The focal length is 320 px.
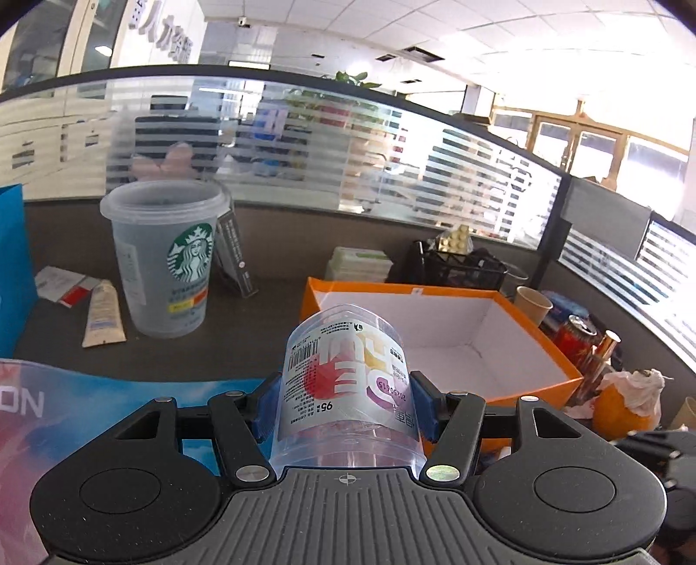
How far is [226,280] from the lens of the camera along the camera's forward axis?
0.503 meters

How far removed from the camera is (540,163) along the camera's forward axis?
0.586m

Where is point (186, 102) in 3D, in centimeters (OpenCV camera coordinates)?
(-24.2, -29.5, 37.5)

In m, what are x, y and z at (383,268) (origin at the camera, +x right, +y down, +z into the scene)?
(0.058, -0.053, 0.551)

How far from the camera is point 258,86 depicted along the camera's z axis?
394 millimetres

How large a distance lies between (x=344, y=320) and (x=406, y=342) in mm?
333

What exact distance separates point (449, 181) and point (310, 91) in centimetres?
30.1

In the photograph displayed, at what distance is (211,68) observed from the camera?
14.04 inches

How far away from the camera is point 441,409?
3.83 inches

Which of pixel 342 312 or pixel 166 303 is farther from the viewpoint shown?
pixel 166 303

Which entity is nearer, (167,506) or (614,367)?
(167,506)

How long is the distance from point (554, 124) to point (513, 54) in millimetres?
1390

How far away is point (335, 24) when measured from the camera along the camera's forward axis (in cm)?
315.6

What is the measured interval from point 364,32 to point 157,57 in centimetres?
278.8

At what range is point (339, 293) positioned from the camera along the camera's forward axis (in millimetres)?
374

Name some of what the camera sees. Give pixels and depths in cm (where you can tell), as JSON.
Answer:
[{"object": "paper cup", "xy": [533, 304], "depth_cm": 49.2}, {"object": "clear plastic cup", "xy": [343, 347]}, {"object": "red can", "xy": [576, 343], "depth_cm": 39.4}, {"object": "cream tube", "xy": [102, 319], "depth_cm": 32.9}, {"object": "open orange box", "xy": [535, 343], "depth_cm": 37.4}, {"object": "black mesh basket", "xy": [466, 267]}]

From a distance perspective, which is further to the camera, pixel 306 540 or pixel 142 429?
pixel 142 429

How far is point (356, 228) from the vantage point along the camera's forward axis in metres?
0.555
